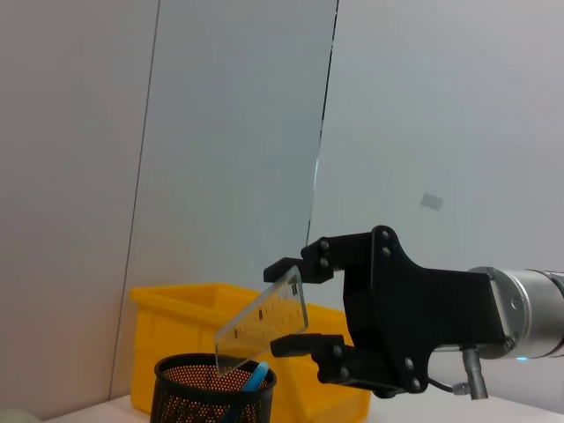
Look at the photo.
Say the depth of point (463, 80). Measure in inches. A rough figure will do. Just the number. 33
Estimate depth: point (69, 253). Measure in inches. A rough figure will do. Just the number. 20
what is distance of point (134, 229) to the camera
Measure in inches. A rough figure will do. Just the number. 23
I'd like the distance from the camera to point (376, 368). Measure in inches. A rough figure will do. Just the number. 10
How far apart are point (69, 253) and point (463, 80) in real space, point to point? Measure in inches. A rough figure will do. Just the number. 25
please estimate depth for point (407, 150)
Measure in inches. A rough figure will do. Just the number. 34
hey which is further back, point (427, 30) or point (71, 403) point (427, 30)
